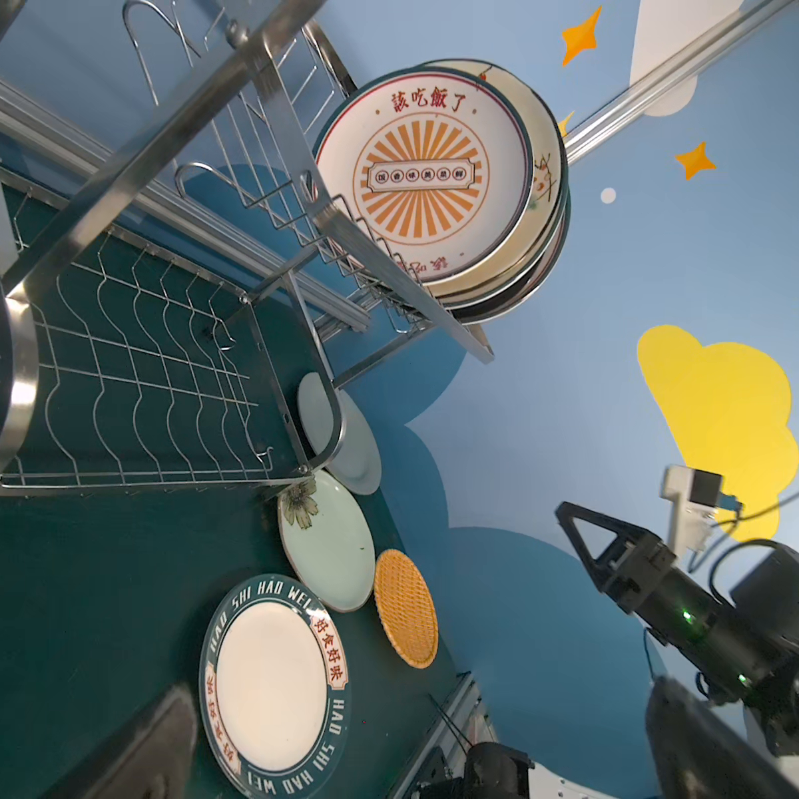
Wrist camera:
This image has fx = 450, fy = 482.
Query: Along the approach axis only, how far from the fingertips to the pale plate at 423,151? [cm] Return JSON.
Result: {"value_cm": 36.2}
